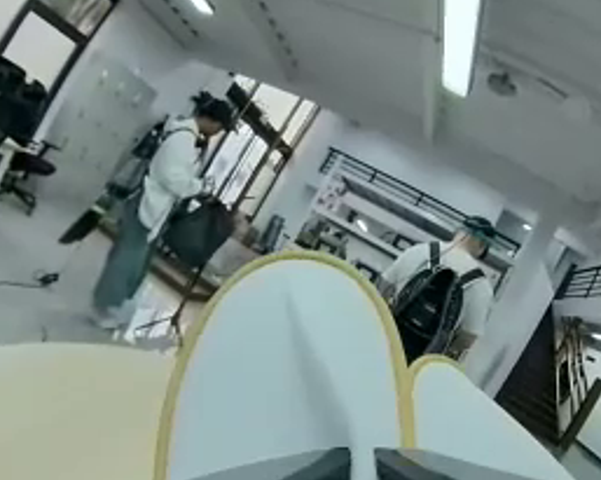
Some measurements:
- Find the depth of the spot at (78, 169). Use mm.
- about 4027 mm
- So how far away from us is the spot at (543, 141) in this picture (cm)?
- about 261.7 cm
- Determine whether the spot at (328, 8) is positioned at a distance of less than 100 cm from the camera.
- no
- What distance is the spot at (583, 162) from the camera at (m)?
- about 2.463 m
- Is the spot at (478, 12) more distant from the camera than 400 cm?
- no
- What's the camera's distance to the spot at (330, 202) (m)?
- about 3.441 m
